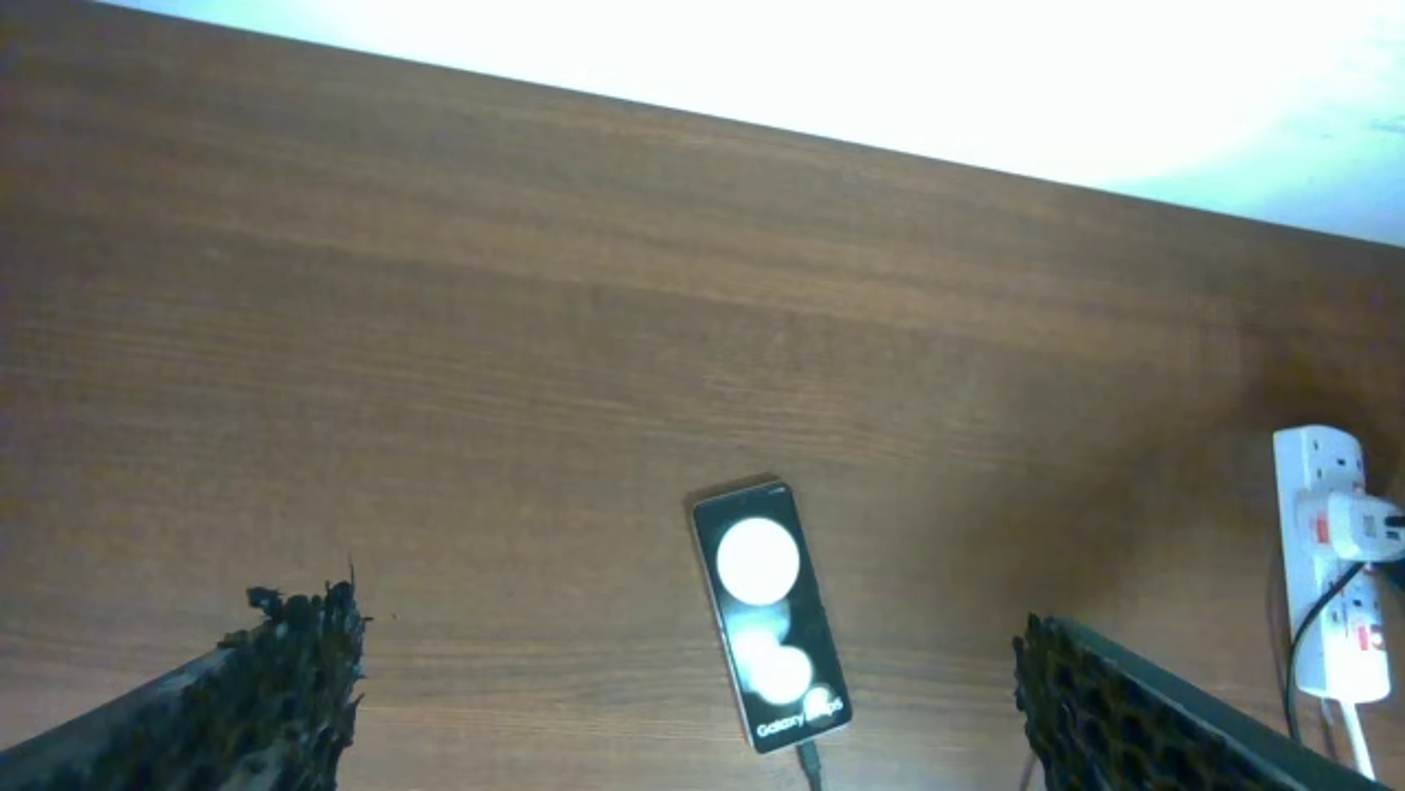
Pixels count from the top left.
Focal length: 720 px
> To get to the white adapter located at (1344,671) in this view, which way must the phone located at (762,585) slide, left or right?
Right
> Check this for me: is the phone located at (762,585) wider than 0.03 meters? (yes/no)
Yes
